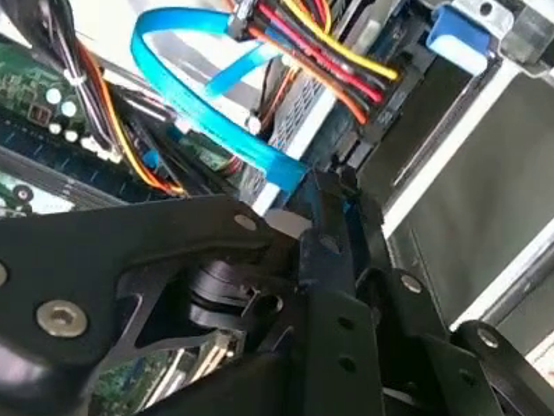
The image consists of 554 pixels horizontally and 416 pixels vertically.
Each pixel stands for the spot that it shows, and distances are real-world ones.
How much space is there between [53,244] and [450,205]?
0.23 meters

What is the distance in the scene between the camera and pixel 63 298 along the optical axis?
74 millimetres

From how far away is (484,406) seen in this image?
8.4cm

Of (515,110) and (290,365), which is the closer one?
(290,365)

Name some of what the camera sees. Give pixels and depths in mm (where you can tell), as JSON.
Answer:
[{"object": "blue data cable", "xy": [204, 116]}, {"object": "coloured power leads", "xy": [300, 21], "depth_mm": 155}]

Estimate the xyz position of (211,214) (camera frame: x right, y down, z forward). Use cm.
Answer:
(-1.3, 0.1, 10.9)

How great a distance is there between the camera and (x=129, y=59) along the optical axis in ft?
1.03

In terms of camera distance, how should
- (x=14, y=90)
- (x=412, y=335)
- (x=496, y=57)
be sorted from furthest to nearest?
1. (x=14, y=90)
2. (x=496, y=57)
3. (x=412, y=335)

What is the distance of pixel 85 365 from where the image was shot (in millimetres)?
67

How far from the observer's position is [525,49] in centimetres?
15.4

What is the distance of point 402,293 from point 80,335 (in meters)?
0.07

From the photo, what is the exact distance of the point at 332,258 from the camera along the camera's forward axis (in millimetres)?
114

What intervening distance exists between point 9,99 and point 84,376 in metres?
0.28

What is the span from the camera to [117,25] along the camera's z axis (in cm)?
30.6

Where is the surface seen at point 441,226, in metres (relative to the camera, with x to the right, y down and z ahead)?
(0.083, 0.010, 0.277)

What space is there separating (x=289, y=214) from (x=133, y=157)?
0.16m

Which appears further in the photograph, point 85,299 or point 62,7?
point 62,7

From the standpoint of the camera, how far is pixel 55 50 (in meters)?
0.24
